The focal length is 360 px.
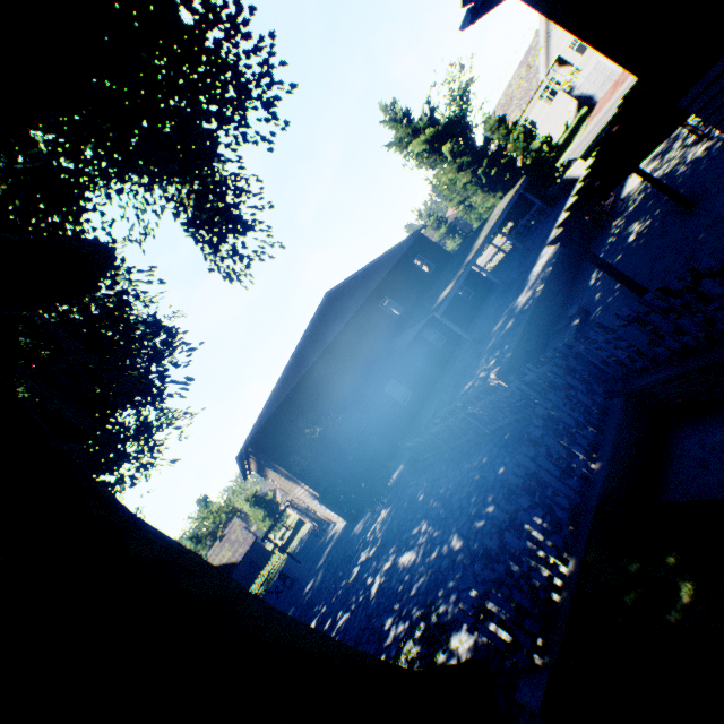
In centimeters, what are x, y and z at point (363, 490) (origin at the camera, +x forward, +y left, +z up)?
(1523, -7, -540)

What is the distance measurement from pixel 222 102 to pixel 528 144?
44754mm

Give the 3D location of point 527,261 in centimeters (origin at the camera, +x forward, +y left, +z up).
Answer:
(2184, -1000, 604)

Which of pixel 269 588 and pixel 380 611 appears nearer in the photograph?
pixel 380 611

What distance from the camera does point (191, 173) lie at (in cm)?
1425

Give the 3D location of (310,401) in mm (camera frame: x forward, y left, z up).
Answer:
(20703, 2944, -2232)

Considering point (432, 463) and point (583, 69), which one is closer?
point (432, 463)

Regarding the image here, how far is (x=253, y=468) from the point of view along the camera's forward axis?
87.7 ft

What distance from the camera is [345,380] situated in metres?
21.8

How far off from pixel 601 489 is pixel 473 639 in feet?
10.5

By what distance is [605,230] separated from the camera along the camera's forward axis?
16172mm

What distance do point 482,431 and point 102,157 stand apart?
13541 mm

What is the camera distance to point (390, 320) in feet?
79.8

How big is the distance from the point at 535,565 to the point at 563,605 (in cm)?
95

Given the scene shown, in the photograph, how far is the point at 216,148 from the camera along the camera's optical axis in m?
11.5

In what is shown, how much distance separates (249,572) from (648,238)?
205 ft

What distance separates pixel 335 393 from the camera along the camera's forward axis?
21.3m

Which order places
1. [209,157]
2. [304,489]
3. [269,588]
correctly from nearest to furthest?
[209,157], [304,489], [269,588]

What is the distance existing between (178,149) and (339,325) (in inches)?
497

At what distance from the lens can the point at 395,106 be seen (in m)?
26.1

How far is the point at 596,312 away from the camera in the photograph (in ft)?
38.9

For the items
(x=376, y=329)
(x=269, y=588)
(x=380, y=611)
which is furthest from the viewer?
(x=269, y=588)

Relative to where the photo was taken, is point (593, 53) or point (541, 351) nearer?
point (541, 351)
